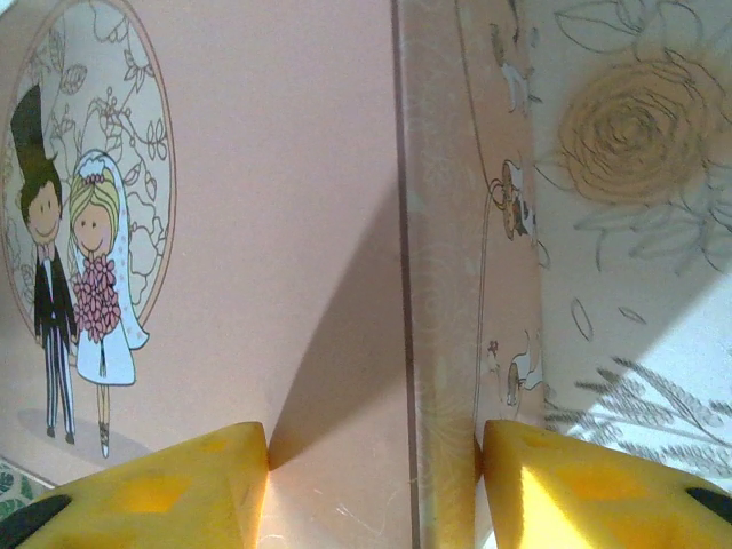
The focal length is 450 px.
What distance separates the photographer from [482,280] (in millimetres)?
99

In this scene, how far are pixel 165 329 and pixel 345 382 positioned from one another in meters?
0.058

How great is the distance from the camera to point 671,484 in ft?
0.212

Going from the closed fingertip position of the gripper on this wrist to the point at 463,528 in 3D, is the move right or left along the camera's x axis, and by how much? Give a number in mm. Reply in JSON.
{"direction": "right", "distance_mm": 17}

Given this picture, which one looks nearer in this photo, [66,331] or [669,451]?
[669,451]

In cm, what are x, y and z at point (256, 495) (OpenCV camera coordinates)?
(-2.2, 4.4, 8.8)

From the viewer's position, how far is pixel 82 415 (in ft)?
0.464

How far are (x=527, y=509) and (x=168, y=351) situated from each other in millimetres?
91

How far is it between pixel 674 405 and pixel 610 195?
62 mm

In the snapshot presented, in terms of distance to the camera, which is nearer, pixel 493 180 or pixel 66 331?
pixel 493 180

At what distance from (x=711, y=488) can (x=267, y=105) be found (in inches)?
4.01

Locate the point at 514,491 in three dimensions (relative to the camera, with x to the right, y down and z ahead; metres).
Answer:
(0.025, 0.037, 0.076)

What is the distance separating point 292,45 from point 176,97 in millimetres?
39

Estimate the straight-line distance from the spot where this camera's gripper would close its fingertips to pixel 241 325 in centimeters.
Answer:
3.9

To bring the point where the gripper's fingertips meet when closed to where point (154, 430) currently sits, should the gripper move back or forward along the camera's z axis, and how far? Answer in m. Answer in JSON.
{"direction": "forward", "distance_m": 0.027}

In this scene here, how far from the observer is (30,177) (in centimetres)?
15.7

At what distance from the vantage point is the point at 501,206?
113 mm

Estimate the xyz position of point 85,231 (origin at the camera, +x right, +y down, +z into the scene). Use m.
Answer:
(-0.088, -0.013, 0.137)

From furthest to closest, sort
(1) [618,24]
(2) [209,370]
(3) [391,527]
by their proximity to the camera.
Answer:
(1) [618,24] → (2) [209,370] → (3) [391,527]

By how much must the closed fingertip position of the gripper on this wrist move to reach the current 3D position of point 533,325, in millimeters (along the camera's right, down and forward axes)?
(49, -20, 40)

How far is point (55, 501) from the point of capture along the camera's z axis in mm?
64

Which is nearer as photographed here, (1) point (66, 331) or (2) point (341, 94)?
(2) point (341, 94)

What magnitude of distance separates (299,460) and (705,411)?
10.9 cm

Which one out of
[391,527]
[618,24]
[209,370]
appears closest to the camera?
[391,527]

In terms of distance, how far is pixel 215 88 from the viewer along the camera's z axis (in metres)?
0.103

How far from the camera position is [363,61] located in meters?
0.081

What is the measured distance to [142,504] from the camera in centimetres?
7.2
